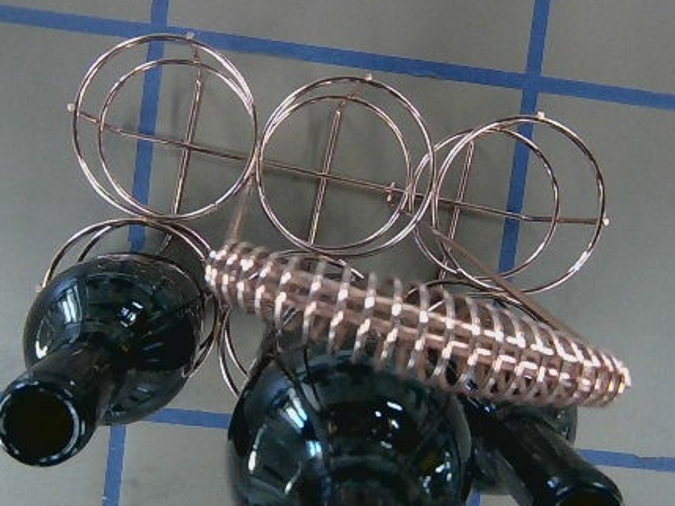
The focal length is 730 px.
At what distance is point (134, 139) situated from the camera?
44.8 cm

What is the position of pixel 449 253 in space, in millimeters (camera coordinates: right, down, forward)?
(69, 1, 454)

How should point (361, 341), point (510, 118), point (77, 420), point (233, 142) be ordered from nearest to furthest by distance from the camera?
point (361, 341) → point (77, 420) → point (510, 118) → point (233, 142)

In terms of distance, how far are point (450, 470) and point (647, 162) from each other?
35.3 centimetres

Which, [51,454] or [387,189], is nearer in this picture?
[51,454]

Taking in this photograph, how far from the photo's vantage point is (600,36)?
1.541 feet

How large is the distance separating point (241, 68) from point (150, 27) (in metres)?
0.060

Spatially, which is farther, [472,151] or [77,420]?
[472,151]

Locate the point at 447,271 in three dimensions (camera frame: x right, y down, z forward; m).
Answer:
(0.070, 0.012, 0.465)

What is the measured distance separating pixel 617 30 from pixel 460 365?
0.392m

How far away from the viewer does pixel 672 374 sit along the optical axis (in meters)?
0.491

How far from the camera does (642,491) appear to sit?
1.626 ft

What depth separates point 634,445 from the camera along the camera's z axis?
0.492 m

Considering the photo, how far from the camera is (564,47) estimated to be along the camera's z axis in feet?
1.536

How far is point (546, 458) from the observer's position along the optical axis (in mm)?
248

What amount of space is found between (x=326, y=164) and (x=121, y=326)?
214mm

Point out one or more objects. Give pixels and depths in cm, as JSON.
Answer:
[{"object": "coiled handle", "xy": [414, 321], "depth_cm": 14.5}, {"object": "held bottle", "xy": [351, 439], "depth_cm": 17.9}]

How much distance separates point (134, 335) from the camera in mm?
274
